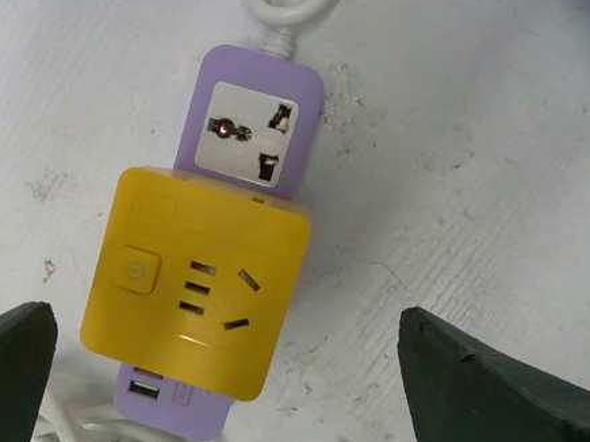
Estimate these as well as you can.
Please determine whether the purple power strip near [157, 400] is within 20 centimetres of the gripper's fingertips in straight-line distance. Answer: yes
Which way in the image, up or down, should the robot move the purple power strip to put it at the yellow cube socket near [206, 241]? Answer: up
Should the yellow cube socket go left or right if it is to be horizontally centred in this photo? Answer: right
